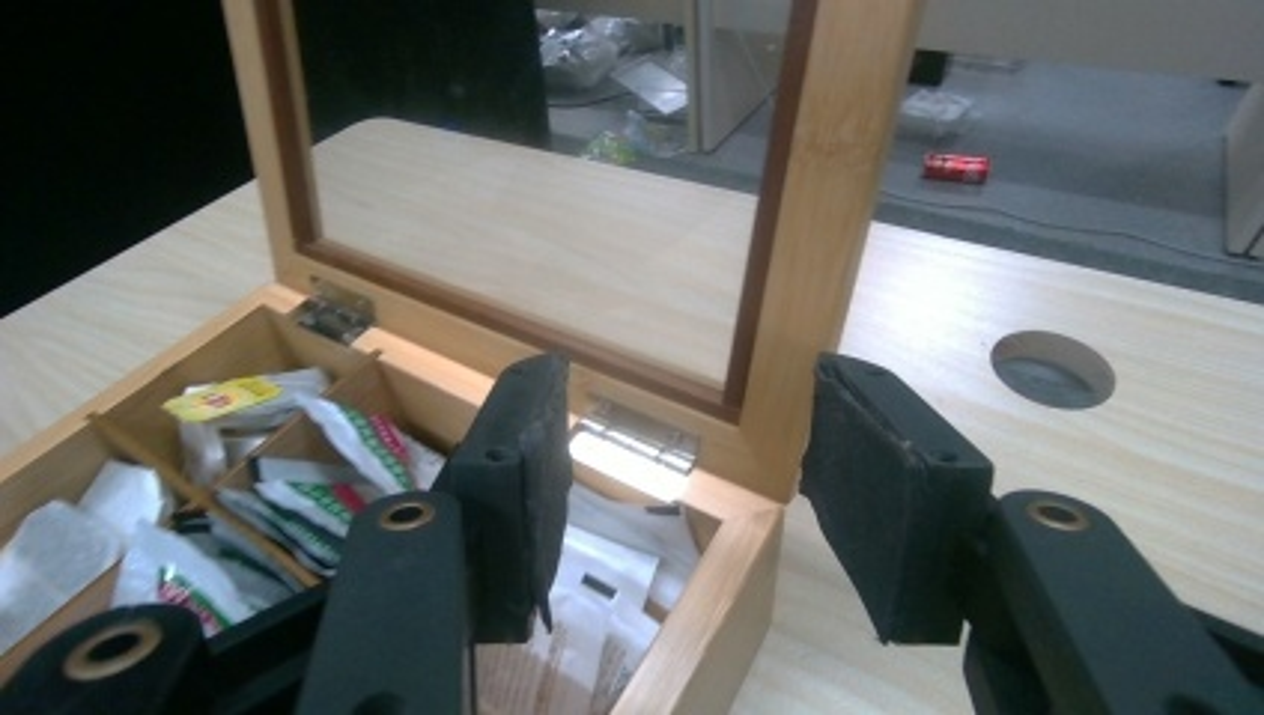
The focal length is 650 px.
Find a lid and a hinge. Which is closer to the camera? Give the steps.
Lid: pixel (520, 251), depth ≈ 21.1 cm
Hinge: pixel (335, 314), depth ≈ 25.0 cm
Depths: 21.1 < 25.0
Answer: lid
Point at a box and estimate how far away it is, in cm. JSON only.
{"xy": [415, 370], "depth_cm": 22.2}
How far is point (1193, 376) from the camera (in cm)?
28.1
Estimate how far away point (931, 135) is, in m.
1.717
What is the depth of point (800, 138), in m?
0.137
